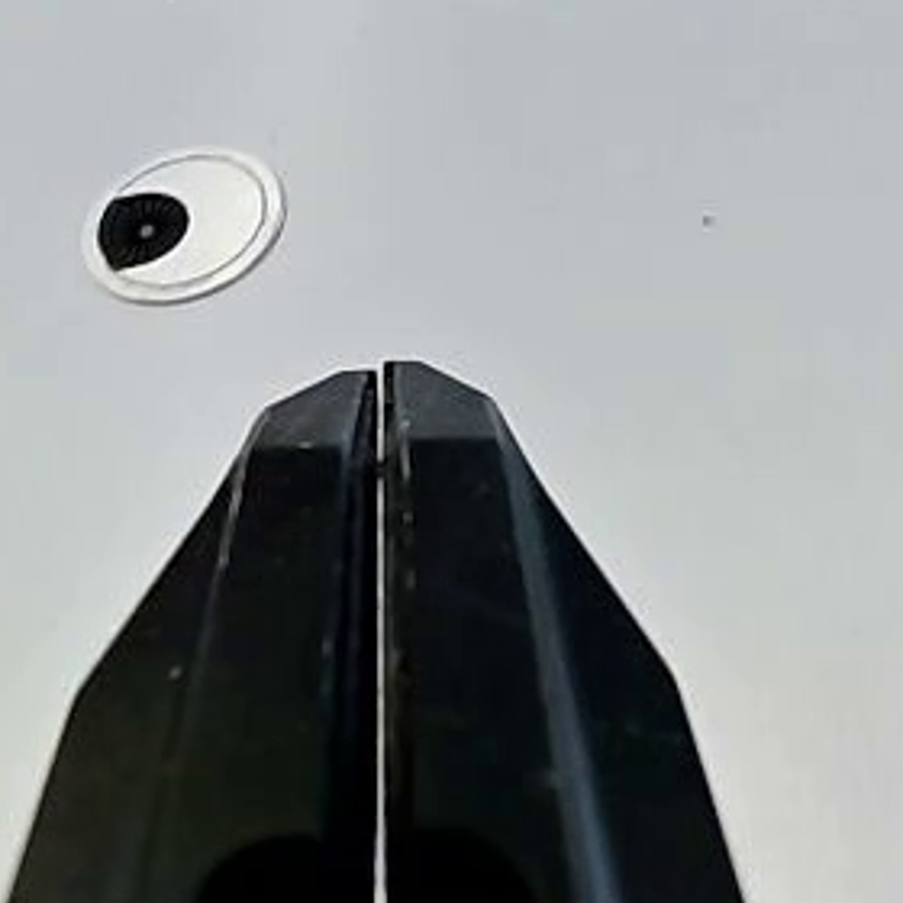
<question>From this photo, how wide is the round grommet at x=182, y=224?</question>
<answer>61 millimetres</answer>
